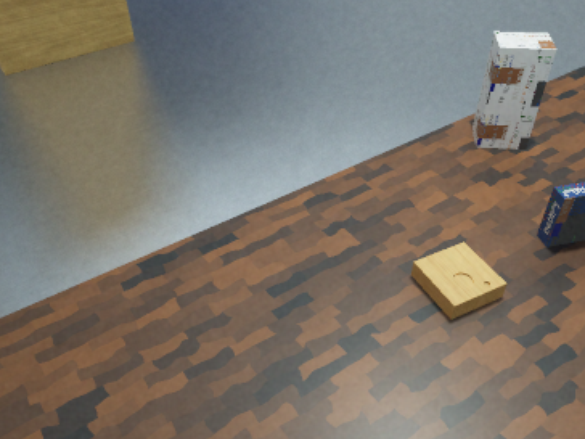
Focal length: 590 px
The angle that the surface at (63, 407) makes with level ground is 0°.
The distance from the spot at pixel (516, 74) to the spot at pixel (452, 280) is 14.4 inches.
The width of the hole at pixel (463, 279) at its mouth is 1.0 inches.
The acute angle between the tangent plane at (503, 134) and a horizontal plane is 90°.
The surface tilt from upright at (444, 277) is 90°.
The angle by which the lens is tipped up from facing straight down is 49°.
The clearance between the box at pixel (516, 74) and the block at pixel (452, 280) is 10.4 inches.
